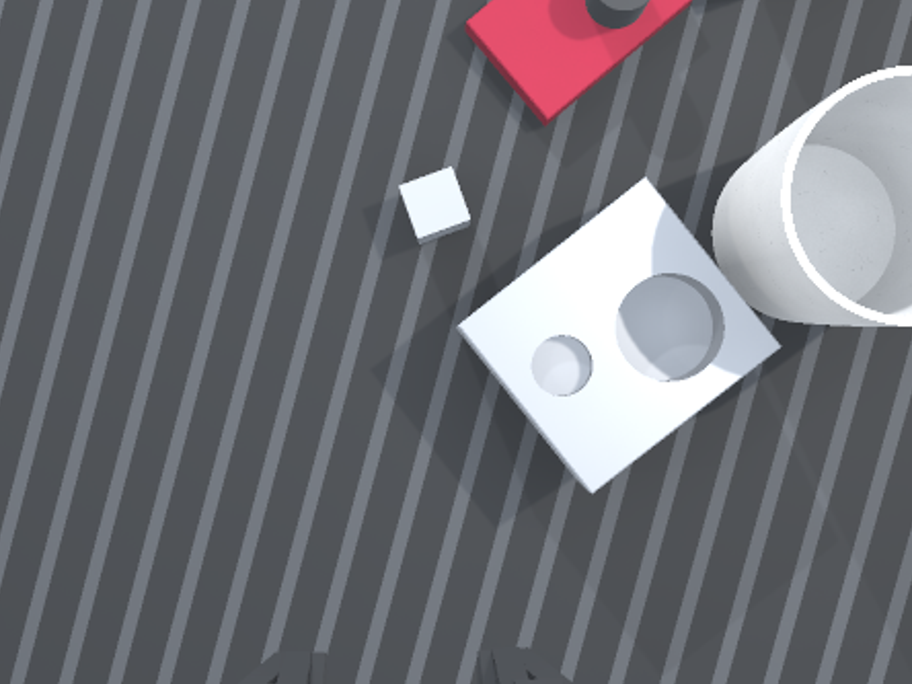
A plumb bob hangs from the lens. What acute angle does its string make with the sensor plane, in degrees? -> 89
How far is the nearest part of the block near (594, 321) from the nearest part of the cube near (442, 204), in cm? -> 2.4
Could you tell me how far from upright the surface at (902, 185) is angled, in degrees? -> 3
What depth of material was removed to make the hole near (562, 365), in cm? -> 0.5
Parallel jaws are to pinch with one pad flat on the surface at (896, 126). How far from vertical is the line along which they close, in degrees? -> 88
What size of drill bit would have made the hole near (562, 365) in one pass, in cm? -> 1.8
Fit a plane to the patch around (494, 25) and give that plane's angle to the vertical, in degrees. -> 90
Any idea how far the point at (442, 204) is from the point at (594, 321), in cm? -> 6.3
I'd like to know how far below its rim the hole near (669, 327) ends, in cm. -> 1.3
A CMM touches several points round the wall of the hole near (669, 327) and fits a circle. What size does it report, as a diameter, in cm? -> 3.2
